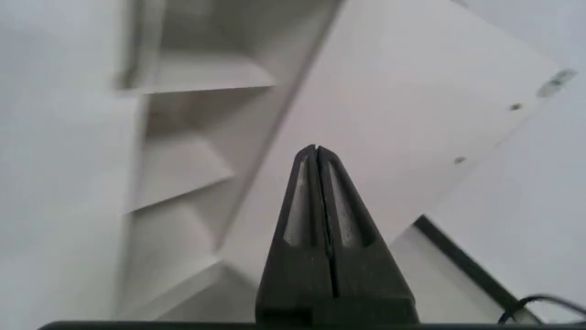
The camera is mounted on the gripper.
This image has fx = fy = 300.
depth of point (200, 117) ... 15 inches
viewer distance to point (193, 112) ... 15 inches
